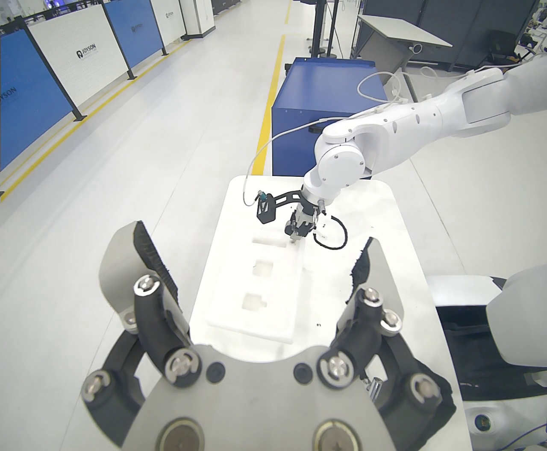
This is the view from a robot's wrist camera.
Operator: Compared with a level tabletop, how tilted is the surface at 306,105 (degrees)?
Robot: Roughly 1°.
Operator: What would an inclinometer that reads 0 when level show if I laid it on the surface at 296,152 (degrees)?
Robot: Roughly 90°.
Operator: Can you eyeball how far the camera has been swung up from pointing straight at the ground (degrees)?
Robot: Roughly 38°.
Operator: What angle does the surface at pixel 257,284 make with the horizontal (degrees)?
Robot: Roughly 3°.
